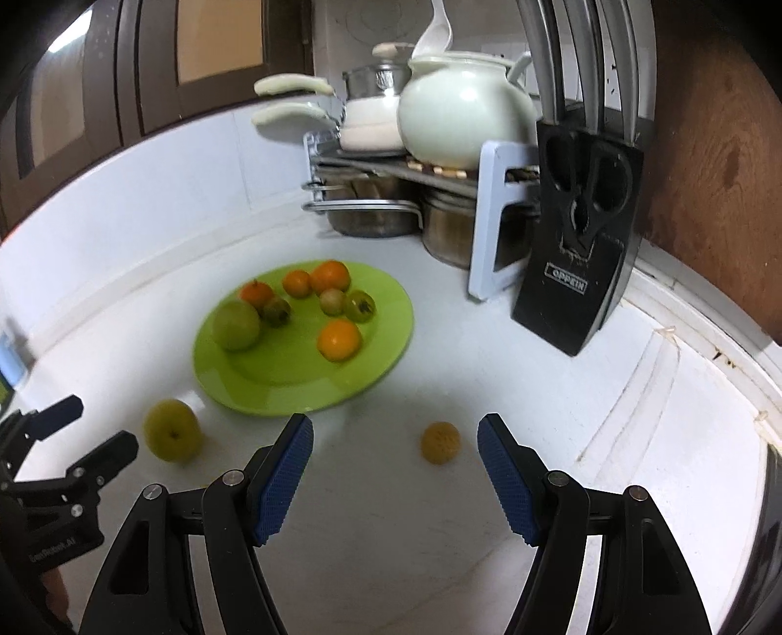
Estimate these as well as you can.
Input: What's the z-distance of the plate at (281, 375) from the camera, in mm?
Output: 241 mm
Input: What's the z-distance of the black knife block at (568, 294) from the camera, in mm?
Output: 233 mm
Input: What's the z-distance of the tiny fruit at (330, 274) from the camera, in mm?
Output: 300 mm
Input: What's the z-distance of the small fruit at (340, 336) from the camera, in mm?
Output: 239 mm
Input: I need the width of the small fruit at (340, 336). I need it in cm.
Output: 4 cm
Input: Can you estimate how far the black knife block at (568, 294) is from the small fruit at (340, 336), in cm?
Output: 20 cm
